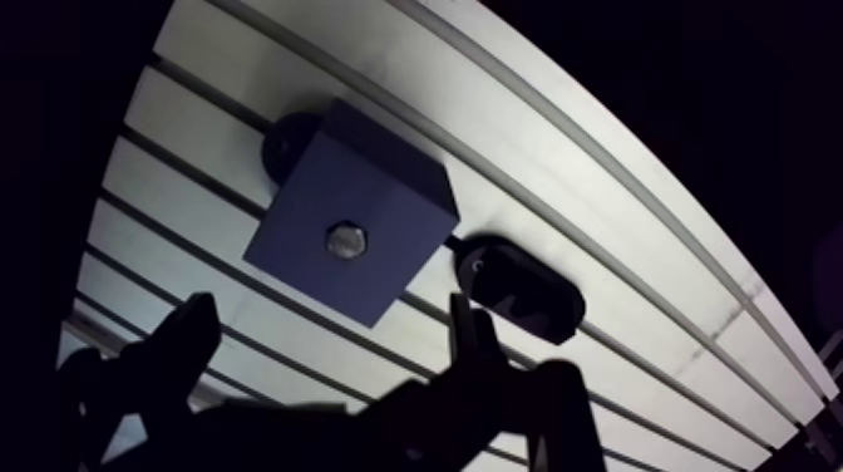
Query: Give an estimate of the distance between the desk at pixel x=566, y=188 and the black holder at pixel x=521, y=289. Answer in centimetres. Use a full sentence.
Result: distance from the desk at pixel x=566, y=188 to the black holder at pixel x=521, y=289 is roughly 7cm
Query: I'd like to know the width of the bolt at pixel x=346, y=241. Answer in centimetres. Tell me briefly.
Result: Edge to edge, the bolt at pixel x=346, y=241 spans 2cm.
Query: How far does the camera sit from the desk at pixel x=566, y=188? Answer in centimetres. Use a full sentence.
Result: Seen from the camera, the desk at pixel x=566, y=188 lies at a depth of 29cm.
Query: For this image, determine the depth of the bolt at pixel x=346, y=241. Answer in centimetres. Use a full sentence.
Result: The z-distance from the camera to the bolt at pixel x=346, y=241 is 22cm.
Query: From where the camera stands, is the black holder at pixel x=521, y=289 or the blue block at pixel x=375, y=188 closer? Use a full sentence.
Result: Out of the black holder at pixel x=521, y=289 and the blue block at pixel x=375, y=188, closest to the camera is the blue block.
